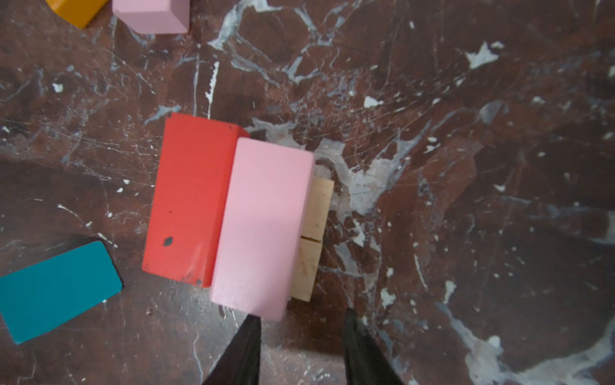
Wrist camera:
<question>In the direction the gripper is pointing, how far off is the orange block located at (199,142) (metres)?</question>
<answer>about 0.021 metres</answer>
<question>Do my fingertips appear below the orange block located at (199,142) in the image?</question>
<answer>yes</answer>
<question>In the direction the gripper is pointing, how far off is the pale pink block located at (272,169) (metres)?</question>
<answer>about 0.014 metres</answer>
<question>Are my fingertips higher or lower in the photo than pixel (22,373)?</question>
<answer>higher</answer>
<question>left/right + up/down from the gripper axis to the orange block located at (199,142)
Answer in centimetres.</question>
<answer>left 3.7 centimetres and up 6.7 centimetres</answer>
